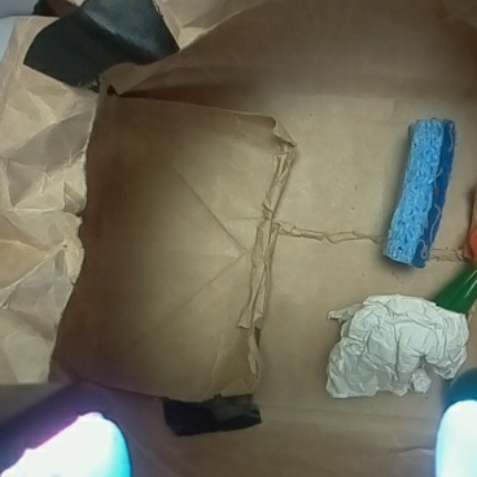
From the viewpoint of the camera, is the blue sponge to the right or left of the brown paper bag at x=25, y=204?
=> right
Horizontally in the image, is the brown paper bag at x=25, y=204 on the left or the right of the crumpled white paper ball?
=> left
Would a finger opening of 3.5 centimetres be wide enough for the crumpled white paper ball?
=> Nope.
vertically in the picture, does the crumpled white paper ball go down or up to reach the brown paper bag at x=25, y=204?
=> up
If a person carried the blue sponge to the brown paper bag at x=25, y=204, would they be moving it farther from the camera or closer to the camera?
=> closer
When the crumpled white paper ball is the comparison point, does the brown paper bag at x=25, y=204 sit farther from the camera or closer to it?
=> closer
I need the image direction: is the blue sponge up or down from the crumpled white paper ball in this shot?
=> up
